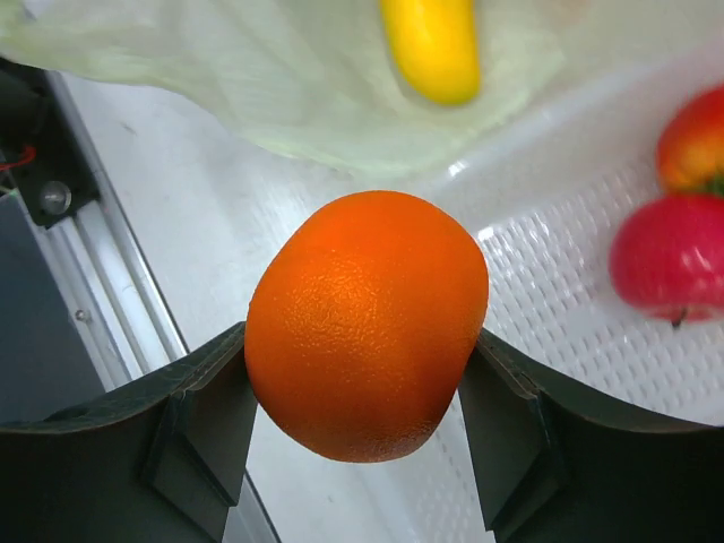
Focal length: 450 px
the red fruit @ (673, 255) distance from lens: 24cm
Distance (the surface at (613, 526), the yellow fruit @ (430, 46)): 30cm
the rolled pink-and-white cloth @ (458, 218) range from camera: not visible
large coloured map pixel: no large coloured map in this image
the orange fruit @ (368, 322) camera range: 10cm
